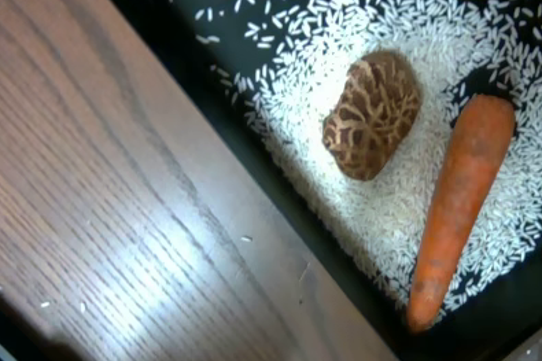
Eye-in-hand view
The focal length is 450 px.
If you start at the black tray at column 490, row 325 and move toward the carrot in the picture, do you go down or up?
up
Given a 0.01 metres finger opening, is the carrot too wide? Yes or no?
yes
